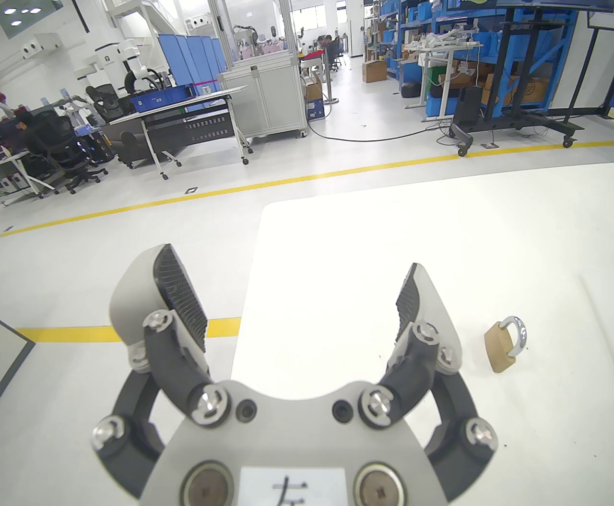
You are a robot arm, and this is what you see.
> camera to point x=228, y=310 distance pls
About 123.5 centimetres.
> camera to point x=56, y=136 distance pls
About 294.6 centimetres.
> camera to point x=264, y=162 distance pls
About 257.6 centimetres.
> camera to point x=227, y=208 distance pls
About 200.0 centimetres.
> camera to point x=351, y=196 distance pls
About 51.0 centimetres.
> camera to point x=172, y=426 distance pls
About 82.4 centimetres.
